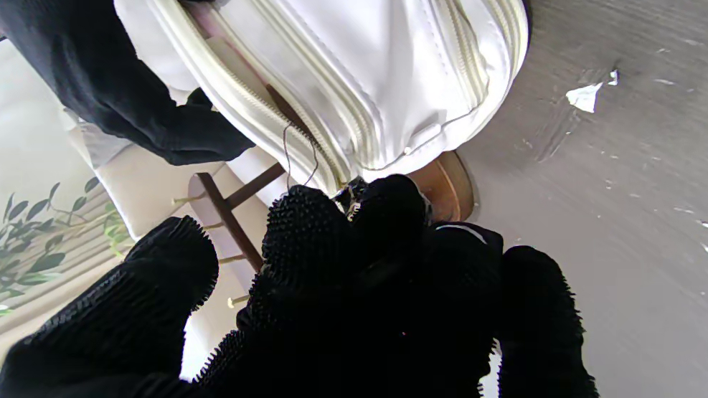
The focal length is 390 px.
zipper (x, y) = (262, 112)
